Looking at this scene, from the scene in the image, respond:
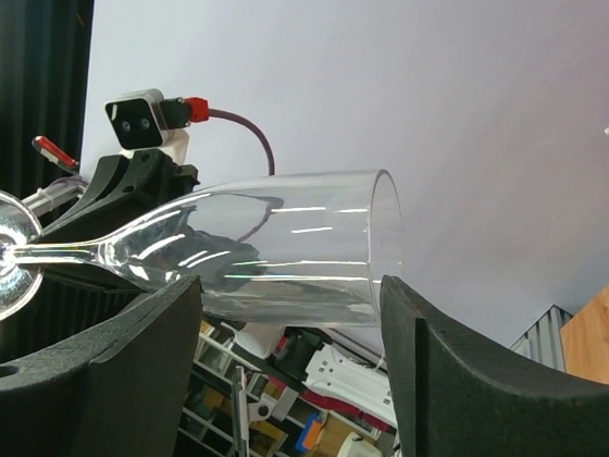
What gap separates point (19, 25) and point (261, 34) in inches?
73.59

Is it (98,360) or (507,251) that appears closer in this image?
(98,360)

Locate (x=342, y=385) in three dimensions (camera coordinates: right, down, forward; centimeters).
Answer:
(4.9, 20.6, 61.4)

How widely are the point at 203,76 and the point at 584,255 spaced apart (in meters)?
0.676

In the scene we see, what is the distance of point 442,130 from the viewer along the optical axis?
697mm

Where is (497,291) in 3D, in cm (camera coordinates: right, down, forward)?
(32.9, 10.6, 79.3)

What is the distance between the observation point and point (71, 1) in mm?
2233

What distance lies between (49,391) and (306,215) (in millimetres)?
118

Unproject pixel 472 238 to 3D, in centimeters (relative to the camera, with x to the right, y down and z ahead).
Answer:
(27.6, 1.7, 76.4)

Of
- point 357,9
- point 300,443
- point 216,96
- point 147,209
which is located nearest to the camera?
point 147,209

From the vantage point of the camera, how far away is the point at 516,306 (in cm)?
79.5

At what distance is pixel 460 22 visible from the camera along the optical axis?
0.619 meters

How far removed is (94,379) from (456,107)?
0.680 meters

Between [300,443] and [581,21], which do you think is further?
[300,443]

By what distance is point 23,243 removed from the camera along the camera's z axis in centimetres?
25.7

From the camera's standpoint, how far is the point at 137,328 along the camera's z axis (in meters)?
0.098

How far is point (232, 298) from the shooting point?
18.3cm

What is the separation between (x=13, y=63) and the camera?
2110mm

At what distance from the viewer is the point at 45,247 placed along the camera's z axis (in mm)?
252

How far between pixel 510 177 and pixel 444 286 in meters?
0.230

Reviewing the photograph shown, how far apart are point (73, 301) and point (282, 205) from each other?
13.856 feet

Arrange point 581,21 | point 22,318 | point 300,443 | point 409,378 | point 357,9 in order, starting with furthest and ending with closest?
point 300,443 → point 22,318 → point 357,9 → point 581,21 → point 409,378

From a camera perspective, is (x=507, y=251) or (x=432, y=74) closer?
(x=432, y=74)
